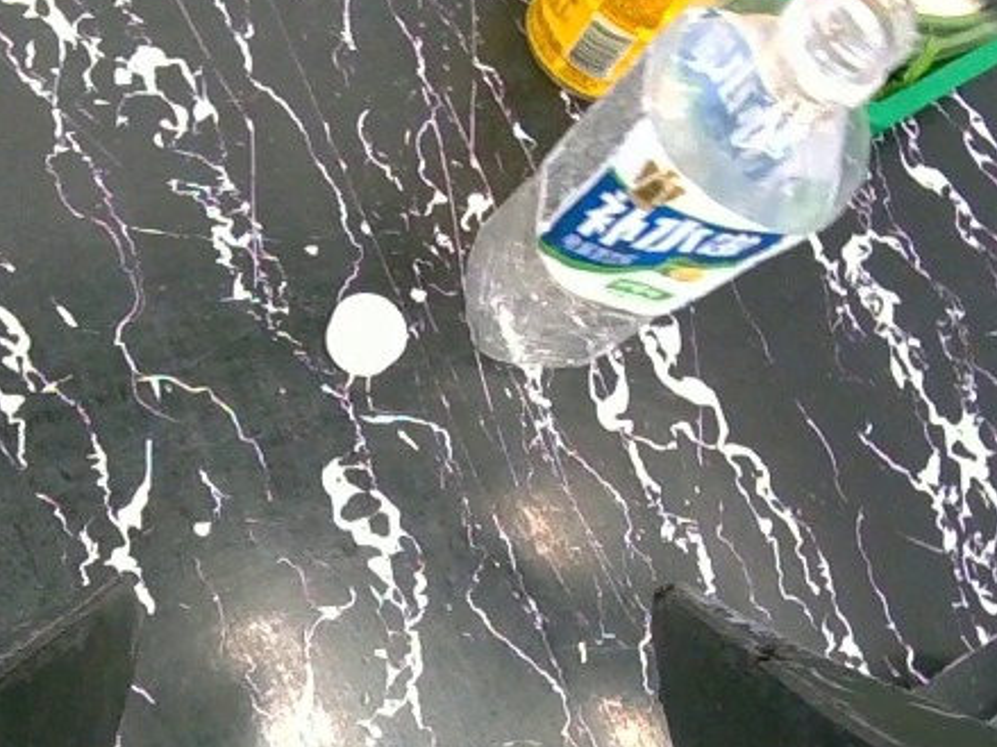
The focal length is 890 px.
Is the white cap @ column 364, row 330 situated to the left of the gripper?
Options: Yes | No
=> Yes
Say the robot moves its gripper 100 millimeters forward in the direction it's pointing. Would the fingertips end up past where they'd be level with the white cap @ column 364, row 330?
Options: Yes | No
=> No
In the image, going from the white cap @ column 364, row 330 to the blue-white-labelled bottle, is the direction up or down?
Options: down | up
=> up
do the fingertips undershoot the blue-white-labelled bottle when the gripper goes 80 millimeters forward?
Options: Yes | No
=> Yes
